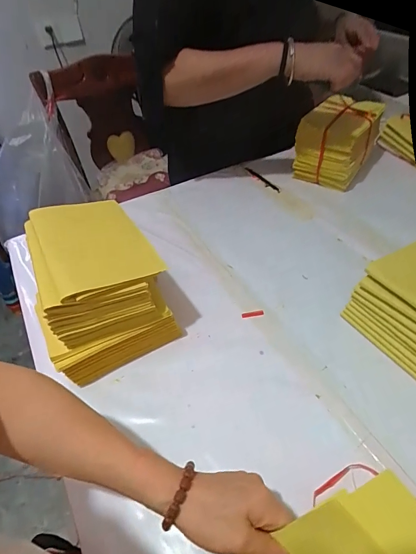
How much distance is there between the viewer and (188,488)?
28.1 centimetres

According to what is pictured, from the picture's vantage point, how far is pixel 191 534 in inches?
10.49

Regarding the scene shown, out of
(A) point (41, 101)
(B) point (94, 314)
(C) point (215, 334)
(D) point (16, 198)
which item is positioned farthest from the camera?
(D) point (16, 198)

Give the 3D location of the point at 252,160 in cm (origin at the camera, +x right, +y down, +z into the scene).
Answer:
(10.7, -28.4, 86.7)

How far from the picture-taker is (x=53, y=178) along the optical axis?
4.050 feet

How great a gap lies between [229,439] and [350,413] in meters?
0.151

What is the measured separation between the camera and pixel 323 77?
1.847ft

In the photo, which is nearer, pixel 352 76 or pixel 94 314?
pixel 94 314

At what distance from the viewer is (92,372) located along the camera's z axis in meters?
0.470

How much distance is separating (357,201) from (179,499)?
646mm

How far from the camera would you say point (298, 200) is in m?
0.754

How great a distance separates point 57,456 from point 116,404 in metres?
0.157

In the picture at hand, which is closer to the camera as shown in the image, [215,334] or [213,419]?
[213,419]

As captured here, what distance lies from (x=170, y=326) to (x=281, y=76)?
467 millimetres

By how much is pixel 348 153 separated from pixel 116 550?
28.06 inches

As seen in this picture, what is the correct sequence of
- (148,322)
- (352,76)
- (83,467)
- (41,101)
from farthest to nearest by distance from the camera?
1. (41,101)
2. (352,76)
3. (148,322)
4. (83,467)

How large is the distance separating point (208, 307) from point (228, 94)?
1.277 ft

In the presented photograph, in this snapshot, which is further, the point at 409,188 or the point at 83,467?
the point at 409,188

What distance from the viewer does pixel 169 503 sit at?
0.900 ft

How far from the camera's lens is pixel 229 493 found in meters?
0.285

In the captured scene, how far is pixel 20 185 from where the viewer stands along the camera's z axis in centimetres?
125.6

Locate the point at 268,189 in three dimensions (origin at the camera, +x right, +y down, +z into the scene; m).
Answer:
(0.134, -0.191, 0.784)

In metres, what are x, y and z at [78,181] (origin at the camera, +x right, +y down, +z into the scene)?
(-0.458, -0.338, 1.267)
